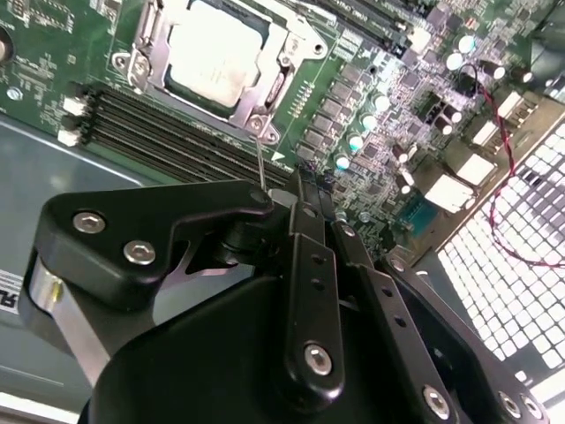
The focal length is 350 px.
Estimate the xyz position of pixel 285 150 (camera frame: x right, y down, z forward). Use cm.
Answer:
(0.3, -3.7, 21.8)

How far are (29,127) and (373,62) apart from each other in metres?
0.21

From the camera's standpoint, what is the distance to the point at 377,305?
0.09 m

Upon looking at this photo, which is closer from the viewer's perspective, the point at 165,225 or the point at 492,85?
the point at 165,225

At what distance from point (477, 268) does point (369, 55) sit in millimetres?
125

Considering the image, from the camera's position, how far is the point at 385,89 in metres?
0.20

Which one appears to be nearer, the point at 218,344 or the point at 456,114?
the point at 218,344

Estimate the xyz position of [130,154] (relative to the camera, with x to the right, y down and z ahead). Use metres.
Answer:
(-0.095, -0.035, 0.219)

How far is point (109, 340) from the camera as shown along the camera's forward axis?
64 mm

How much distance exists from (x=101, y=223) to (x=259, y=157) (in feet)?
0.49

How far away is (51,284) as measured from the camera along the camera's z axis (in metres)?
0.07

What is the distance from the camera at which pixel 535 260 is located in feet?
0.50

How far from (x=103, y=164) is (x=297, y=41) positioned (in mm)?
140

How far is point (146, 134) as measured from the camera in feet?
0.70

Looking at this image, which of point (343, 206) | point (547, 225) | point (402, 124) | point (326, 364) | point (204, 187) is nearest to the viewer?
point (326, 364)

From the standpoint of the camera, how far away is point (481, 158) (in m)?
0.19

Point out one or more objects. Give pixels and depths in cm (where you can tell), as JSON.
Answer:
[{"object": "cpu cover", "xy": [282, 74], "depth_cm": 18.9}, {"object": "thin wire lever", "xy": [260, 168]}]

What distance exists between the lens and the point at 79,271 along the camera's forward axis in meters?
0.07
